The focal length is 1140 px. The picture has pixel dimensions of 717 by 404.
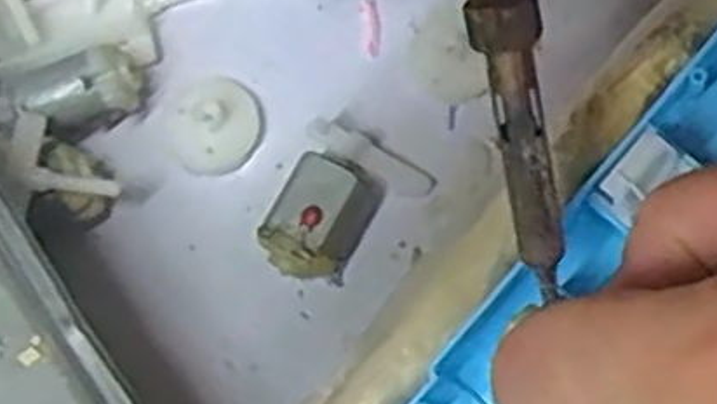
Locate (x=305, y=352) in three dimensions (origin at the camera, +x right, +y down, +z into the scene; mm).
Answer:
(-12, 35, 274)

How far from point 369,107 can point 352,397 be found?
0.260ft

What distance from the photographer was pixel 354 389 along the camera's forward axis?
0.233m

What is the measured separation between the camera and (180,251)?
0.932 feet

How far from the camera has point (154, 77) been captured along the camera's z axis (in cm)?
29.1

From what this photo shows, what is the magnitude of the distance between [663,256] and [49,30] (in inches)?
6.85

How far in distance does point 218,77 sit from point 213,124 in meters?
0.015

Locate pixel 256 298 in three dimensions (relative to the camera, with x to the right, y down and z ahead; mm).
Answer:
(-24, 23, 278)

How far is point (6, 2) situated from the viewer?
293 mm

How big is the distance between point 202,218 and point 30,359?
0.165 feet

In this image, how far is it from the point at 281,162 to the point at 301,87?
0.76 inches

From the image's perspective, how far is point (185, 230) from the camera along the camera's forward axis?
28.5 centimetres

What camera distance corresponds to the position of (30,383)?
0.276 m

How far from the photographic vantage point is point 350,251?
10.82 inches

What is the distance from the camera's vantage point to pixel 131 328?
0.279m

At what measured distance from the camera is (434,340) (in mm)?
227

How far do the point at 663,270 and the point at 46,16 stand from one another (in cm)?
17.8

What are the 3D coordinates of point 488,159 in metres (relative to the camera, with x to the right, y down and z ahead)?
(0.031, -0.010, 0.274)
